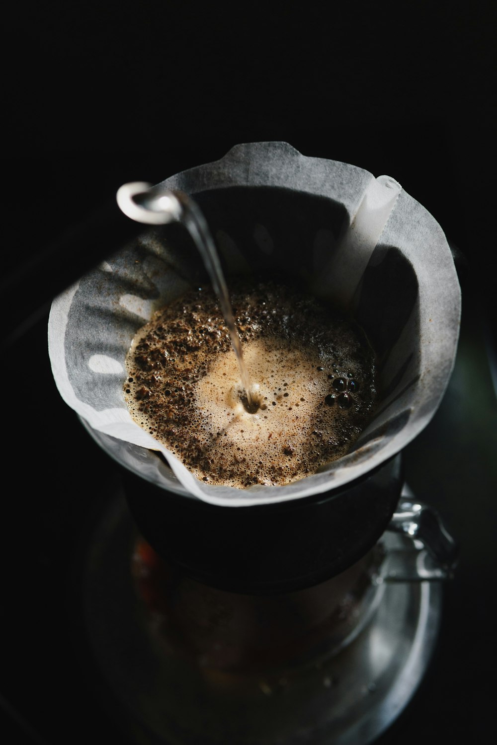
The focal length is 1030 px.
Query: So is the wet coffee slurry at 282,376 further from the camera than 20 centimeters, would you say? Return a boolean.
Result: True
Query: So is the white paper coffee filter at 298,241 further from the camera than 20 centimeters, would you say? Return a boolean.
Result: True
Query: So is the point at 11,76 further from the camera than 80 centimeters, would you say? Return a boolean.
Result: False
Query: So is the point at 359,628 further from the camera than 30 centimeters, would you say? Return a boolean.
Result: True
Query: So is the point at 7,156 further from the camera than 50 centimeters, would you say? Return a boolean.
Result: False
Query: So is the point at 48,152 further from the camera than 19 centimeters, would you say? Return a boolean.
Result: True
